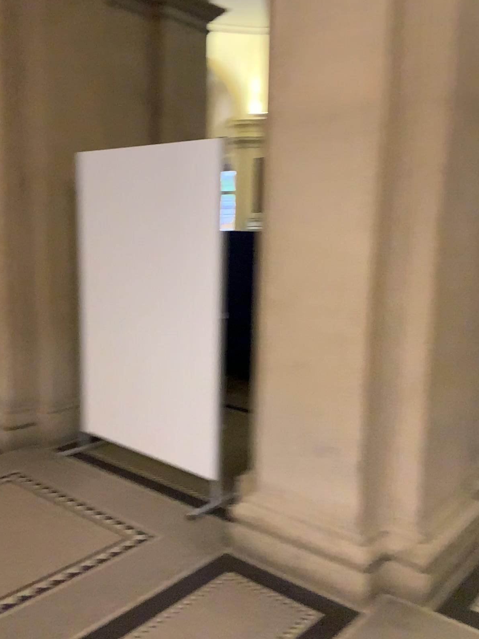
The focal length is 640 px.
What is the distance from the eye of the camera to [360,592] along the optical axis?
8.55ft

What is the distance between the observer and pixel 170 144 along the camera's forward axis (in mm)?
3457

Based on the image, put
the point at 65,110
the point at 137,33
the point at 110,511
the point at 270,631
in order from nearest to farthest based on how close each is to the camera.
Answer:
the point at 270,631
the point at 110,511
the point at 65,110
the point at 137,33

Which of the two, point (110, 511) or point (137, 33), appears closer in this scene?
point (110, 511)

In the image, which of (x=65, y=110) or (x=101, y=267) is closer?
(x=101, y=267)

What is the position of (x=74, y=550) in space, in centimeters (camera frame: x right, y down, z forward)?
(-76, 106, 291)

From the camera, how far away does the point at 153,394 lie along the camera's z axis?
3.73 metres

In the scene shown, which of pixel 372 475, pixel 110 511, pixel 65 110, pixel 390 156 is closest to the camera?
pixel 390 156

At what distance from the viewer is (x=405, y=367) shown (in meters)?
2.63

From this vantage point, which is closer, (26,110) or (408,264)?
(408,264)

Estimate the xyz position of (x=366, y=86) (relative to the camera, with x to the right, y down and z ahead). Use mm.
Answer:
(481, -880, 2450)

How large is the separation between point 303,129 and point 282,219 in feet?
1.24

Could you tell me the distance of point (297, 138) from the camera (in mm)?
2663

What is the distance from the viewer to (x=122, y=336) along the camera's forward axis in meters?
3.86

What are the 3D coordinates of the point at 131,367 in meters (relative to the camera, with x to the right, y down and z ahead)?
(-0.65, 0.29, 3.83)

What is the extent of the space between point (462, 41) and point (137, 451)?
2765 mm

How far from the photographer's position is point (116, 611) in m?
2.47

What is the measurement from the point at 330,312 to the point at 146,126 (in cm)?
283

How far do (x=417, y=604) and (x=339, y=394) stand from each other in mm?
899

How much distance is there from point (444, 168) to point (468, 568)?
172 cm

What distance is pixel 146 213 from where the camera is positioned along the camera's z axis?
3.60 meters

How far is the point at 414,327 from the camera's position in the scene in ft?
8.51

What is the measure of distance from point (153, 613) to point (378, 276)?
1595mm
